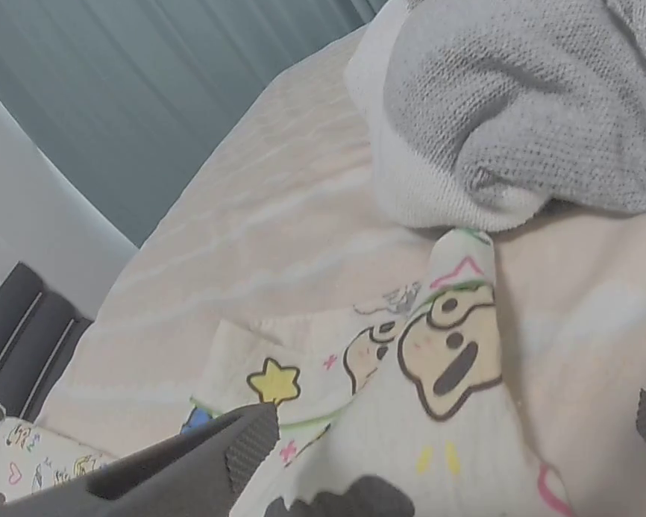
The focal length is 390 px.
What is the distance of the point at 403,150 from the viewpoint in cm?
15.5

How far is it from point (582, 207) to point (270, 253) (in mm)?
209

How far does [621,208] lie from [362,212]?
0.493 ft

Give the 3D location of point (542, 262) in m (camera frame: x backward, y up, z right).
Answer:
(-0.129, -0.003, 0.081)

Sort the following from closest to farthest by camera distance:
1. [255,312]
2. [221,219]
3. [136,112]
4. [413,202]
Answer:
1. [413,202]
2. [255,312]
3. [221,219]
4. [136,112]

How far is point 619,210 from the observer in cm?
11.3

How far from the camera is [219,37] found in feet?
4.247

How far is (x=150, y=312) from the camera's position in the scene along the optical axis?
37.5 cm

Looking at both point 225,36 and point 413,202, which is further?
point 225,36

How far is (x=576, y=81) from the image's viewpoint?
0.353 ft

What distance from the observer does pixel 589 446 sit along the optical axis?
0.082 metres

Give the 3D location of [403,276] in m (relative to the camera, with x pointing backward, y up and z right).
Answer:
(-0.177, -0.009, 0.037)

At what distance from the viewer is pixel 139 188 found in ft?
6.175

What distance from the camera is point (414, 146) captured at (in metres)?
0.148

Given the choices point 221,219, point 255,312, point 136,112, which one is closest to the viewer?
point 255,312

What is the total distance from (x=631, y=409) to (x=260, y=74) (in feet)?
4.945

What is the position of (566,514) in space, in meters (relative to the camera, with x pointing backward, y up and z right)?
(-0.074, -0.066, 0.054)

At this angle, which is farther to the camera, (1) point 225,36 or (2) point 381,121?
(1) point 225,36

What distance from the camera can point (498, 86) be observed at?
0.126m

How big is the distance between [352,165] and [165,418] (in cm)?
21.7

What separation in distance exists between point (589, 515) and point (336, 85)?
1.901 feet

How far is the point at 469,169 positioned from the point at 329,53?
839 millimetres

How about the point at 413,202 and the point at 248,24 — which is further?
the point at 248,24
